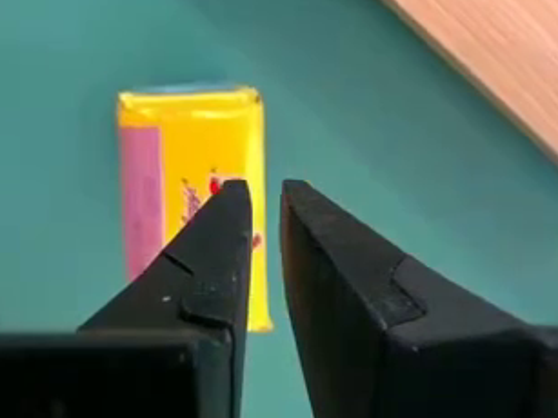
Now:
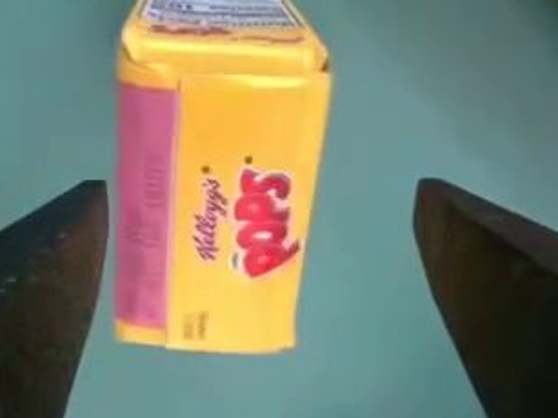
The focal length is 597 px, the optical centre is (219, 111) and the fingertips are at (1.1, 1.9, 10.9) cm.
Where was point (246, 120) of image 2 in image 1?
[207, 142]
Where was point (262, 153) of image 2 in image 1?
[222, 164]
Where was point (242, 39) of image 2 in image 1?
[199, 94]
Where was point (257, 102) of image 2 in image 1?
[213, 128]
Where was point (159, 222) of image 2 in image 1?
[156, 226]
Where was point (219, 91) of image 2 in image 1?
[186, 123]
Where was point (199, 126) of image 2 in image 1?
[175, 150]
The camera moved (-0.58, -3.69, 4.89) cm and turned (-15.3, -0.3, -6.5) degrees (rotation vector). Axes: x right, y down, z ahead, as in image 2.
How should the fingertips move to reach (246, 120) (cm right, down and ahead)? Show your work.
Match in image 1: (207, 142)
Lens distortion: small
Corrected for the turn = (207, 142) rotated by (15.3, 0.3, 6.5) degrees = (216, -21)
Parallax in y = -21 - 120 = -141 px
Pixels from centre = -21 - 111 = -132 px
Depth = (focal length · move down - pixels from centre · move ahead) / parallax = (597 · (-3.69) - (-132) · 4.89) / (-141) = (-2202.93 - (-645.48)) / (-141) = -1557.45 / (-141) = 11.0 cm
Right of the camera = (x - centre x) · depth / focal length = (246 - 219) · 11.0 / 597 = 0.5 cm
Down from the camera = (y - centre y) · depth / focal length = (120 - 111) · 11.0 / 597 = 0.2 cm
Offset = (right, down, depth) - fingertips = (0.5, 0.2, 11.0) - (1.1, 1.9, 10.9) = (-0.6, -1.7, 0.1) cm
Between the fingers? maybe
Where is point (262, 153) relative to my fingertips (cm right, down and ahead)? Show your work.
Match in image 1: (222, 164)
Lens distortion: small
Corrected for the turn = (222, 164) rotated by (15.3, 0.3, 6.5) degrees = (228, 4)
Parallax in y = 4 - 153 = -149 px
Pixels from centre = 4 - 111 = -107 px
Depth = (focal length · move down - pixels from centre · move ahead) / parallax = (597 · (-3.69) - (-107) · 4.89) / (-149) = (-2202.93 - (-523.23)) / (-149) = -1679.7 / (-149) = 11.3 cm
Right of the camera = (x - centre x) · depth / focal length = (262 - 219) · 11.3 / 597 = 0.8 cm
Down from the camera = (y - centre y) · depth / focal length = (153 - 111) · 11.3 / 597 = 0.8 cm
Offset = (right, down, depth) - fingertips = (0.8, 0.8, 11.3) - (1.1, 1.9, 10.9) = (-0.3, -1.1, 0.4) cm
Between the fingers? maybe
